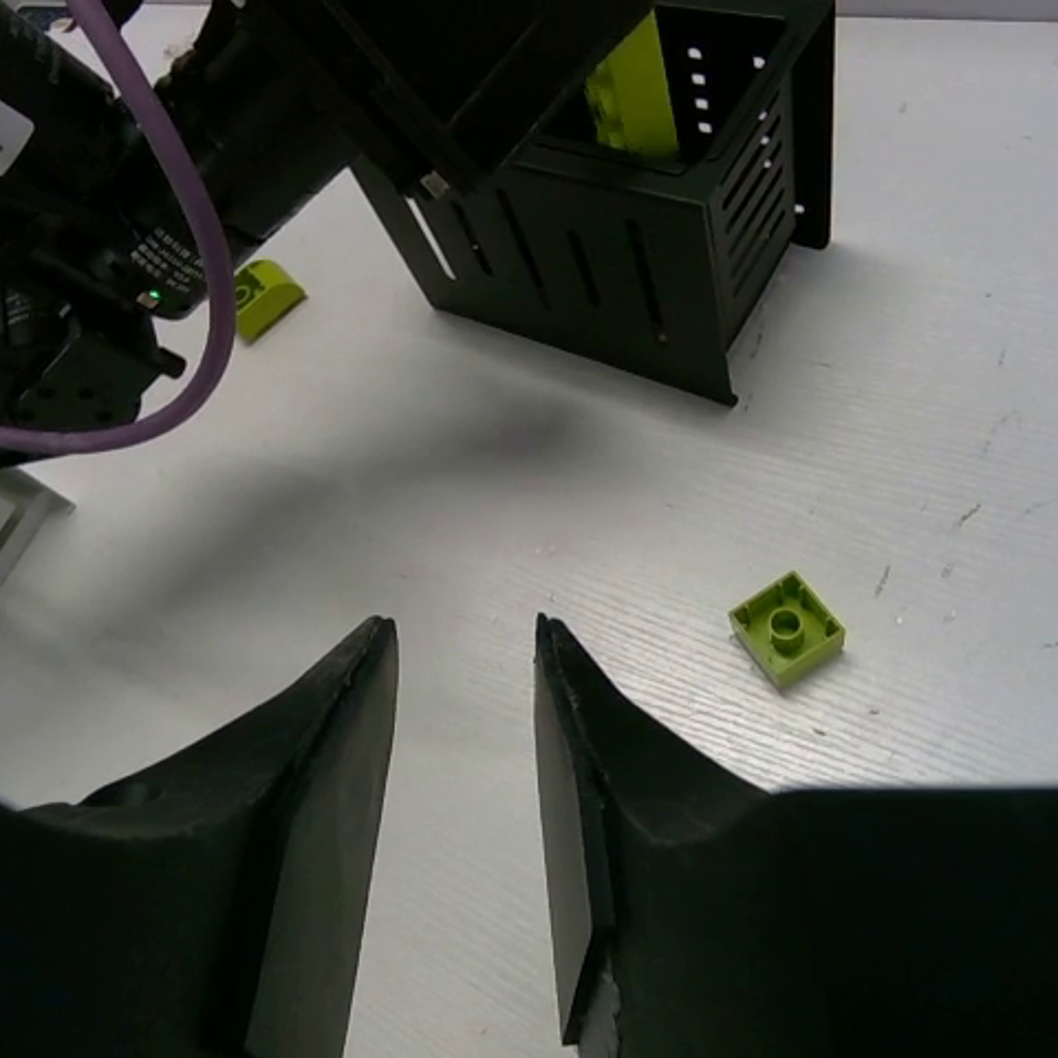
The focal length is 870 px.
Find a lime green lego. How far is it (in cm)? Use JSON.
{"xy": [787, 629], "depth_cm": 34.8}
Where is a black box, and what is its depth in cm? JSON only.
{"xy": [629, 263], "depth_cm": 35.0}
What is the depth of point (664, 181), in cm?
30.6
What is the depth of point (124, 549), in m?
0.49
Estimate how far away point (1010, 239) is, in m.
0.40
